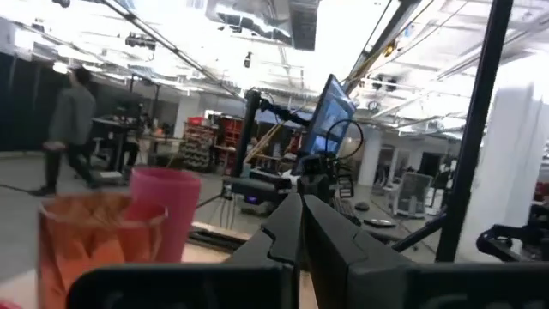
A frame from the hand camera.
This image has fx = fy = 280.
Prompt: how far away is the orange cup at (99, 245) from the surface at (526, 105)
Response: about 15.1 ft

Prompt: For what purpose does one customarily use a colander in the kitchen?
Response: A colander is customarily used to drain water from foods such as pasta or washed vegetables.

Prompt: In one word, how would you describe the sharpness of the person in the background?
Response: Blurry

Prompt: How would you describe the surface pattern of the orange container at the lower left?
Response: Angular, faceted-looking shapes

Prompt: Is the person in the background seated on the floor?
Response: No, the person is upright and appears to be walking.

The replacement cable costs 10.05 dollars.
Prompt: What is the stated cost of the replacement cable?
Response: The replacement cable costs 10.05 dollars.

